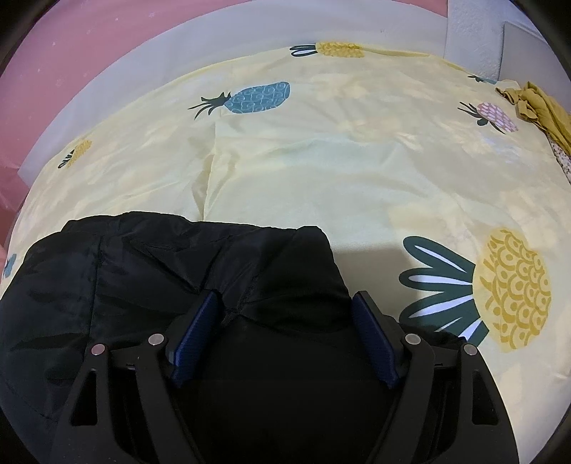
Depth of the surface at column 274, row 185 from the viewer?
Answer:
18 cm
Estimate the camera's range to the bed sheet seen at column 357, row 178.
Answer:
17 cm
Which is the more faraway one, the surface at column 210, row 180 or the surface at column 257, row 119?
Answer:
The surface at column 257, row 119
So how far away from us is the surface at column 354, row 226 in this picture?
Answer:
15 cm
